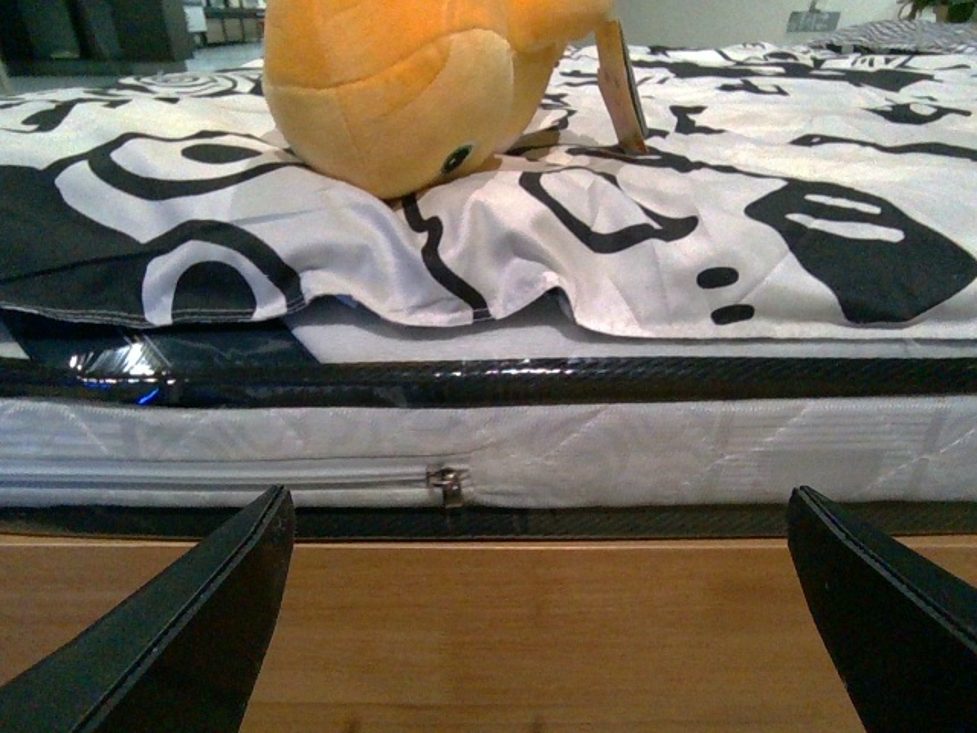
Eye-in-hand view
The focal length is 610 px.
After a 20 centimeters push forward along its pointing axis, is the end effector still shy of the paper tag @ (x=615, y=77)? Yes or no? Yes.
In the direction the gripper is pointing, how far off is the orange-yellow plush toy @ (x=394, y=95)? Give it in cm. 16.3 centimeters from the fingertips.
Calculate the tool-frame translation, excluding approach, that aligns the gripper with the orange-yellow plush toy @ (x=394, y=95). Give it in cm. The gripper should go 4.2 centimeters left and 4.7 centimeters up.
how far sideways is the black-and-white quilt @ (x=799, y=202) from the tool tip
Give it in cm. 12.6 centimeters right or so.
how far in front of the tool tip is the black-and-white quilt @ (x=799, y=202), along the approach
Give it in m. Close to 0.189 meters.
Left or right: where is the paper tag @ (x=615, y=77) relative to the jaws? Right.
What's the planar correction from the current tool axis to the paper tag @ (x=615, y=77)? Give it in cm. To line the gripper up with the paper tag @ (x=615, y=77) in its own frame, it should move 6.0 centimeters right and 4.4 centimeters up.
